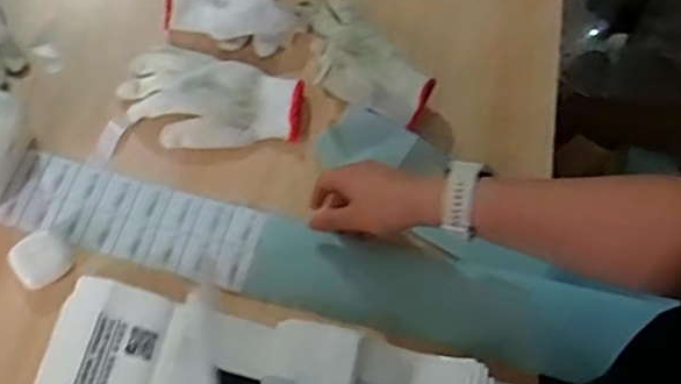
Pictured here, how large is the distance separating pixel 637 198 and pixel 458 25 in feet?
2.607

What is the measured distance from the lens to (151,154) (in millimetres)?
678

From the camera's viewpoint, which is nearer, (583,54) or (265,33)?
(265,33)

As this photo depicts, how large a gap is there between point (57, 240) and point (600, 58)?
1447mm

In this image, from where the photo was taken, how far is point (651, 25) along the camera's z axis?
175.8cm

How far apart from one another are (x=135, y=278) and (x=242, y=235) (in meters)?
0.104

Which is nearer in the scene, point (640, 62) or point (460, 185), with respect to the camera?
point (460, 185)

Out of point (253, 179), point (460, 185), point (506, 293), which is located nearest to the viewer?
point (460, 185)

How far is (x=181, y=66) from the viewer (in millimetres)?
697

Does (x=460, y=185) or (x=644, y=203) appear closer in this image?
(x=644, y=203)

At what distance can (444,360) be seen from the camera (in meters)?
0.577

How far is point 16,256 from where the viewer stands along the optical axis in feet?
1.928

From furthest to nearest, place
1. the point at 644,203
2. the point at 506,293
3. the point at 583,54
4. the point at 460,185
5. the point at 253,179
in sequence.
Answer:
the point at 583,54 > the point at 253,179 > the point at 506,293 > the point at 460,185 > the point at 644,203

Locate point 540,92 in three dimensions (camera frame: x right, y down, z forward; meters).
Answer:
(0.194, -0.098, 0.727)

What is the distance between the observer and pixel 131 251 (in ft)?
2.089

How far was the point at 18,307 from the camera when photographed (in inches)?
23.52

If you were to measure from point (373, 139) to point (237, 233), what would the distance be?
0.160m

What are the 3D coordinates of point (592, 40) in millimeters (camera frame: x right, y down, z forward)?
(572, -351, 1722)

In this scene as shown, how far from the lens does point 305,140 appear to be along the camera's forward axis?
2.316ft

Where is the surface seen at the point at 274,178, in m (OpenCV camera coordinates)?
(-0.066, -0.013, 0.696)

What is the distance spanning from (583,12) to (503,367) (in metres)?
1.301

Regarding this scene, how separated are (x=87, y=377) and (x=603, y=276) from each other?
1.316 feet

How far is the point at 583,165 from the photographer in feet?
4.078
